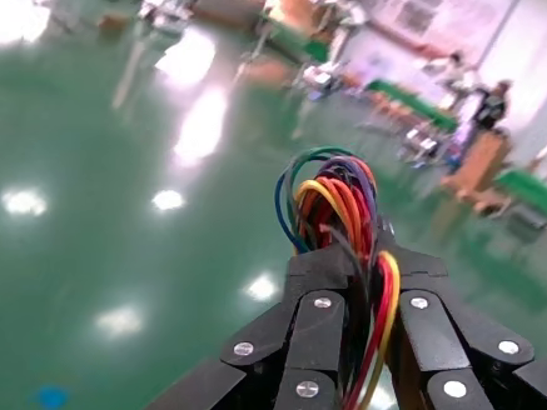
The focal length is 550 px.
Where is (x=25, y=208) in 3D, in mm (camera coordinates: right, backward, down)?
(-932, -2156, 15)

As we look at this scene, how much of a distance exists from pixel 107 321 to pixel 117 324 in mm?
32

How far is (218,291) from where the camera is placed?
7.262ft

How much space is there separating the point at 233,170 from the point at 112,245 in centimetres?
127.2

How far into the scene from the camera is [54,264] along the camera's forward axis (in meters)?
1.950

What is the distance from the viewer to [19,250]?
1.934m

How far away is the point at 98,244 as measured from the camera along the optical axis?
2146 millimetres

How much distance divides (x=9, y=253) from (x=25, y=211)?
0.269 meters

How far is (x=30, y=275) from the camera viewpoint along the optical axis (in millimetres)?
1852

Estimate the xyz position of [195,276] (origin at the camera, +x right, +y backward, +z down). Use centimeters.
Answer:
(-30.7, -222.7, 29.2)

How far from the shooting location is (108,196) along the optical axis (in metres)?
2.469

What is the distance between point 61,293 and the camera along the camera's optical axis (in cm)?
184.4

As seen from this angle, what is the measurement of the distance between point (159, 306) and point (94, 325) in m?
0.264

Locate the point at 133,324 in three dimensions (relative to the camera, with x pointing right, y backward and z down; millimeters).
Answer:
(-461, -1845, 399)

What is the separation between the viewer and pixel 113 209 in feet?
7.903

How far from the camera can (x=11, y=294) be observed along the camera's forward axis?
174.7 centimetres
